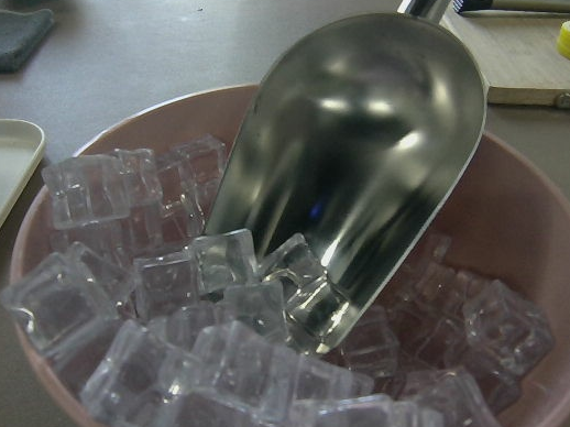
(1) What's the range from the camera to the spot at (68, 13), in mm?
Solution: Approximately 572 mm.
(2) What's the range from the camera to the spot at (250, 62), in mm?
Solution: Approximately 495 mm.
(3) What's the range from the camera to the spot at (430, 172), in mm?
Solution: Approximately 202 mm.
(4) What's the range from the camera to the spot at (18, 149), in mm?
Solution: Approximately 370 mm.
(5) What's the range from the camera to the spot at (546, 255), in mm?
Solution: Approximately 211 mm.
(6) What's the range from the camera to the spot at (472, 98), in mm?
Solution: Approximately 202 mm.
